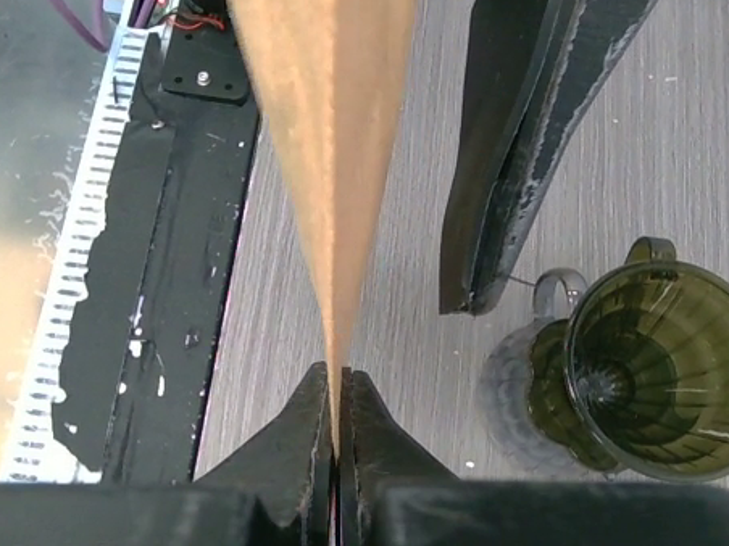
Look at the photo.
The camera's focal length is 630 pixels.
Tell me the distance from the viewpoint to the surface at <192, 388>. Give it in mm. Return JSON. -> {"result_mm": 441}
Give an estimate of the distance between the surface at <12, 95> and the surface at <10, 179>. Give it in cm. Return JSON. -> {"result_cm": 7.3}
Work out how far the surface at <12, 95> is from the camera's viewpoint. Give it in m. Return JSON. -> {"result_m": 0.497}
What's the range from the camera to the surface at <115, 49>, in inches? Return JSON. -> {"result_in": 20.3}
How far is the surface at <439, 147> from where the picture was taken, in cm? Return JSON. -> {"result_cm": 51.1}
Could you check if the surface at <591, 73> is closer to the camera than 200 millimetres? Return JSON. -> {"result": true}
